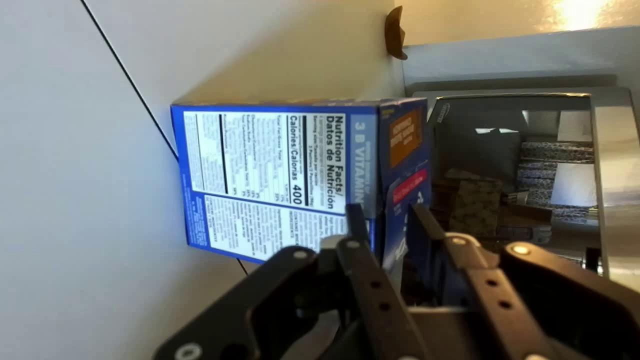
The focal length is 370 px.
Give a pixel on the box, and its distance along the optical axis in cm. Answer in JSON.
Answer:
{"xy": [269, 150], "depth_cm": 19.3}

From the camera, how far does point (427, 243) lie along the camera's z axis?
0.138 meters

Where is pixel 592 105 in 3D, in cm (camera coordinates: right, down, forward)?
(32.3, -9.1, 43.8)

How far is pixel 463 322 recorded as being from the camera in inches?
3.62

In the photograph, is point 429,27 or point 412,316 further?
point 429,27

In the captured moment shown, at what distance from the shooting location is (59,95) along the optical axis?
17.5 cm

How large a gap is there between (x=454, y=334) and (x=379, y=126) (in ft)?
0.319

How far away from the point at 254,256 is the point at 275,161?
63 millimetres

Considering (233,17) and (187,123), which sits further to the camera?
(233,17)

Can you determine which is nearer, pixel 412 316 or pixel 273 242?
pixel 412 316

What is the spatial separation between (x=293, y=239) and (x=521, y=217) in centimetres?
282.0

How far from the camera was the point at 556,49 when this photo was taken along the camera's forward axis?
0.483 meters

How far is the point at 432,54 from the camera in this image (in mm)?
553

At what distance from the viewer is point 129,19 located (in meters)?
0.200

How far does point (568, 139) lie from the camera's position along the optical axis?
41.8 centimetres

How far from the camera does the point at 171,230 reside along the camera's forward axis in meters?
0.238

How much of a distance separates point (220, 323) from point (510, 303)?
0.233 feet

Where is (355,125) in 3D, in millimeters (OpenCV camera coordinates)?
(15, -26, 166)
